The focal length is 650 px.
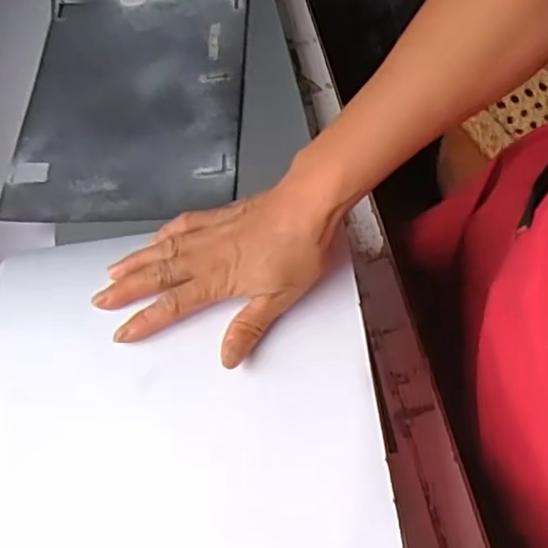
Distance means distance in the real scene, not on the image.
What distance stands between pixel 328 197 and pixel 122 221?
283mm

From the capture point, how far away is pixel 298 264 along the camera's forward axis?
416mm

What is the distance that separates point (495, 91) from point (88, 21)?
526mm

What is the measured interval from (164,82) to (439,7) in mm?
388

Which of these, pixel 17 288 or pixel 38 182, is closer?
pixel 17 288

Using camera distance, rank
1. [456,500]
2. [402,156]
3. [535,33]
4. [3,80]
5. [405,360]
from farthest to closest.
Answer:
1. [3,80]
2. [405,360]
3. [456,500]
4. [402,156]
5. [535,33]

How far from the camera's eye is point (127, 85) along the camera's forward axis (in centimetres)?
70.4

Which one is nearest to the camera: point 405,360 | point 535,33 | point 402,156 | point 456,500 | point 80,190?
point 535,33

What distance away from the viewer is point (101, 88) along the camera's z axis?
702mm

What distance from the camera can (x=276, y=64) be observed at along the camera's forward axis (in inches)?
28.36

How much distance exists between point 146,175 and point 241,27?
214 mm

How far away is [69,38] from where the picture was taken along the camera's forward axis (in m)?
0.74

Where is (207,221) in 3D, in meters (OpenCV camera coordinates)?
(-0.045, -0.036, 0.461)

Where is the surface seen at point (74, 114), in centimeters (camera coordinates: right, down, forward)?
(-20.1, -16.2, 68.7)

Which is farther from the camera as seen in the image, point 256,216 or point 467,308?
point 467,308

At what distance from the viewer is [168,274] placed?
1.471 ft

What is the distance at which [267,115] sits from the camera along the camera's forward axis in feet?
2.25

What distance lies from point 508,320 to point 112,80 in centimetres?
48.9

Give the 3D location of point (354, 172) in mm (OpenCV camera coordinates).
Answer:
(51, -64, 406)

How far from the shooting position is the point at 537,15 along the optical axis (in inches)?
14.08

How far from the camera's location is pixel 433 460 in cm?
51.5

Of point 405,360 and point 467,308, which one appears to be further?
point 467,308

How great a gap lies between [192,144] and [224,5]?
0.20 metres
